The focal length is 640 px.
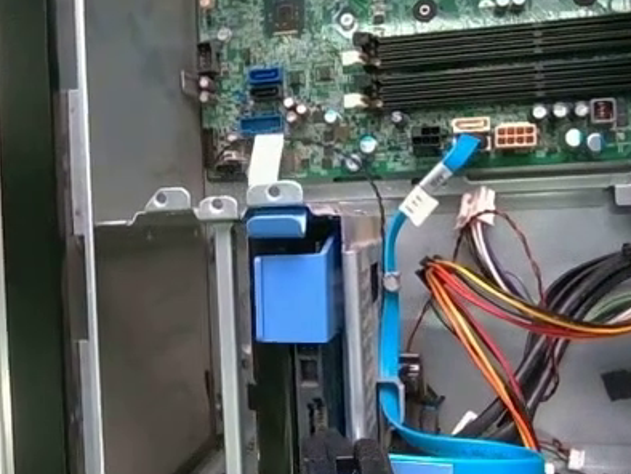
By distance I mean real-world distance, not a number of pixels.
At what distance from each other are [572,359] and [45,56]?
282 millimetres

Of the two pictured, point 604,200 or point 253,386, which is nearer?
point 253,386

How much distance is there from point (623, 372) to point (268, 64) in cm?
24.2

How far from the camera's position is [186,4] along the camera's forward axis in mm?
337

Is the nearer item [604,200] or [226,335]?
[226,335]

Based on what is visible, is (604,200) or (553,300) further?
(604,200)

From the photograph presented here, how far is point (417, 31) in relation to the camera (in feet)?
1.063

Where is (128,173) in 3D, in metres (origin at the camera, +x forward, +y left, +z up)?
(0.275, 0.082, 0.028)

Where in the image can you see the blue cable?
(389, 313)

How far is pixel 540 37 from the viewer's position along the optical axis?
0.308 m

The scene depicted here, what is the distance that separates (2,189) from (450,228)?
219 millimetres

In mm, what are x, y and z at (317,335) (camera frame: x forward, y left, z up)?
(191, -1, -29)

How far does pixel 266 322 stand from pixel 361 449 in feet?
0.178

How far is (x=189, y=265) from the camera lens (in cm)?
33.4

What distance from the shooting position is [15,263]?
0.634 ft

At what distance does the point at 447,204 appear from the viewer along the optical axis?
0.334 m

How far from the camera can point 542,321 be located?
0.256 meters

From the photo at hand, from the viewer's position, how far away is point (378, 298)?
27.3 cm
